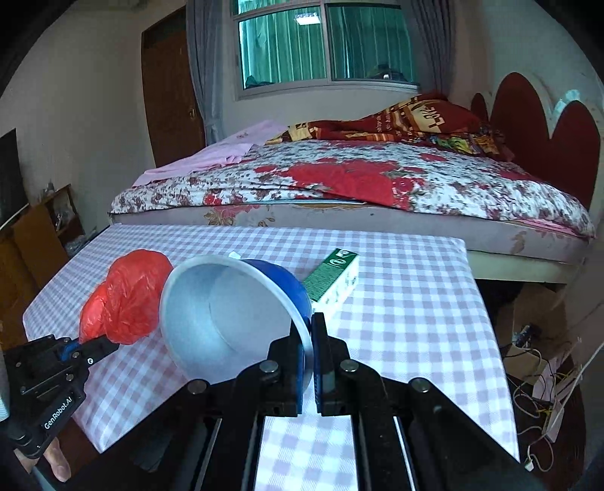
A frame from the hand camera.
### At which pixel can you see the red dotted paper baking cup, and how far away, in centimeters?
The camera can't see the red dotted paper baking cup from here.

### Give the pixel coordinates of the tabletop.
415,302

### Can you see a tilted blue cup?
Yep

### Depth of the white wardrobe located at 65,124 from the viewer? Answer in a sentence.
I can't see the white wardrobe here.

